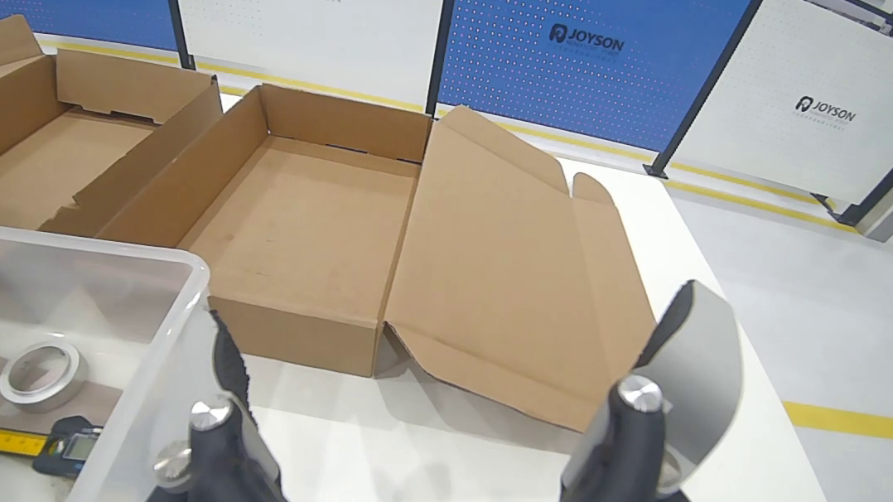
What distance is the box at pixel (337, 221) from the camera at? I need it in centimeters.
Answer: Roughly 41.7 cm from the viewpoint.
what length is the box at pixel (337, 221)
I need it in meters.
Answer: Best guess, 0.484 m.
